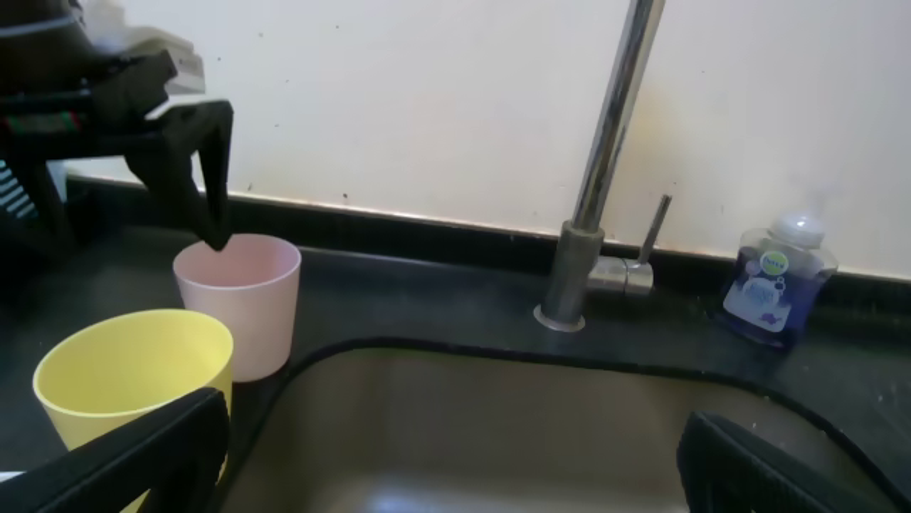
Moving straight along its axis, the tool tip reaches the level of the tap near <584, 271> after 29 cm.
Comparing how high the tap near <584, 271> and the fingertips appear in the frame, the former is higher.
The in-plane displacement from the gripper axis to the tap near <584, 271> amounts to 11 cm right and 13 cm down.
